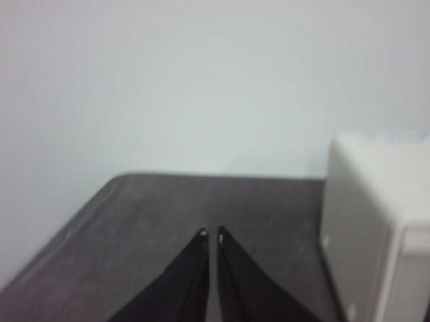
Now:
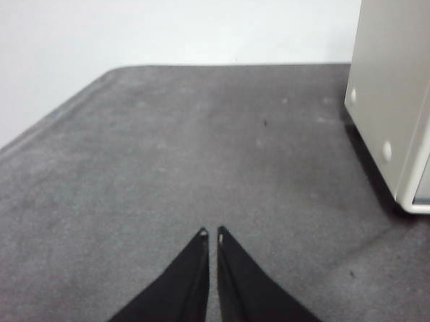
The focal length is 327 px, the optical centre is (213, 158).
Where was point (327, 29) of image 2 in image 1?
[305, 152]
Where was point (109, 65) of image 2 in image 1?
[113, 172]
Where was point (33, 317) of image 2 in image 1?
out of view
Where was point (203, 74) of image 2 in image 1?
[197, 186]
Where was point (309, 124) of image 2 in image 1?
[291, 254]
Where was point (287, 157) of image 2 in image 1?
hidden
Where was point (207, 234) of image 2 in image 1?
on the gripper
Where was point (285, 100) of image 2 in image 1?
[270, 223]
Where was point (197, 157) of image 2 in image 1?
hidden
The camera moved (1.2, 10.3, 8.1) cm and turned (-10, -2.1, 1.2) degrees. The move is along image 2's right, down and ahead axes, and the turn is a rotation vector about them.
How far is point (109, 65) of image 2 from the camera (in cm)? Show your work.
Match in image 1: (113, 172)
Lens distortion: small
Without the rotation = (113, 172) rotated by (10, 2.1, -1.2) degrees = (125, 117)
Shift in y = 117 - 65 = 52 px
Pixels from centre = 117 - 158 = -41 px
Depth = (focal length * move down - pixels from centre * move ahead) / shift = (327 * 10.3 - (-41) * 8.1) / 52 = (3368.1 - (-332.1)) / 52 = 3700.2 / 52 = 71.2 cm
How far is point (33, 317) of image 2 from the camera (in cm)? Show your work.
Match in image 1: out of view, so can't triangulate
Estimated depth ≈ 22.9 cm
